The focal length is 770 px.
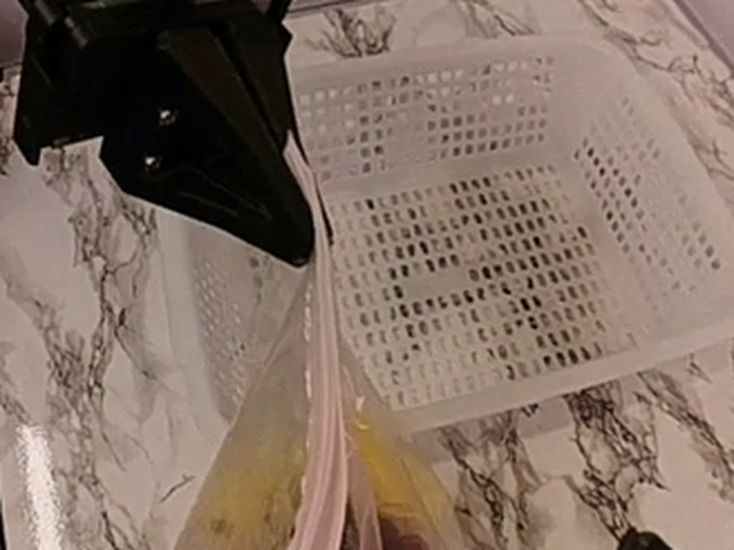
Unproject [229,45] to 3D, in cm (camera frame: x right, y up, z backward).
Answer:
(-4.4, 7.2, -23.4)

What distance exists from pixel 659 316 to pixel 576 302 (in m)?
0.062

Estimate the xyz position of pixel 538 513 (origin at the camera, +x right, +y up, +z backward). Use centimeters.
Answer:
(10.9, -15.4, -47.3)

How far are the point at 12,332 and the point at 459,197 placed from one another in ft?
1.167

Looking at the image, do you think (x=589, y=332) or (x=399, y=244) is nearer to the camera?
(x=589, y=332)

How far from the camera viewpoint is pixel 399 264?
1.852 feet

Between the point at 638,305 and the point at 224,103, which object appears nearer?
the point at 224,103

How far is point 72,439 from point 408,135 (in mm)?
327

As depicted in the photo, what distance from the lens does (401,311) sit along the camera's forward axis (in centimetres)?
54.7

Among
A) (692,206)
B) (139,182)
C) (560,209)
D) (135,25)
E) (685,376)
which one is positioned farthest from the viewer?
(560,209)

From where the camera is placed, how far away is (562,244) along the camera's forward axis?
0.577 m

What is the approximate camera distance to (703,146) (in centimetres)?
63.9

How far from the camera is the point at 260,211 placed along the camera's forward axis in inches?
9.38

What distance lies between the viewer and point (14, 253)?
0.561m

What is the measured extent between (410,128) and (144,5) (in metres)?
0.364

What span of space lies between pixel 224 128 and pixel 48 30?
0.062 meters

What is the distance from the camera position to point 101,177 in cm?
60.2

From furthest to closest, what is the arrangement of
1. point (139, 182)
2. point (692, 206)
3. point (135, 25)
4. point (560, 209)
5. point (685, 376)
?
point (560, 209)
point (685, 376)
point (692, 206)
point (139, 182)
point (135, 25)

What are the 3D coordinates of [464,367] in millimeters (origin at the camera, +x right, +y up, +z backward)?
(66, -64, -523)

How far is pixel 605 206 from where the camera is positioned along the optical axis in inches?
22.84

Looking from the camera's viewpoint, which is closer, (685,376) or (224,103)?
(224,103)

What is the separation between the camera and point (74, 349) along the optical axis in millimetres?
521

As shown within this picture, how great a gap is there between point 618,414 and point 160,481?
0.309m
